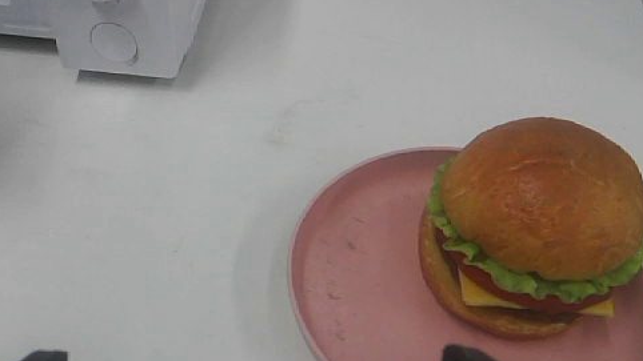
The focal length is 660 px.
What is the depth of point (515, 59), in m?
0.562
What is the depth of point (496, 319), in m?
0.373
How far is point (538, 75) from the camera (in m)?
0.549
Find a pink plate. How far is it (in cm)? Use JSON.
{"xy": [375, 325], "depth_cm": 39.8}
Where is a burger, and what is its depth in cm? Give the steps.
Position in the image: (535, 216)
Edge pixels: (523, 337), (543, 118)
Size in pixels = √((543 - 523)² + (337 - 118)²) = 220 px
True size ≈ 12.1 cm
Depth = focal length · true size / size in pixels = 660 · 12.1 / 220 = 36.3 cm
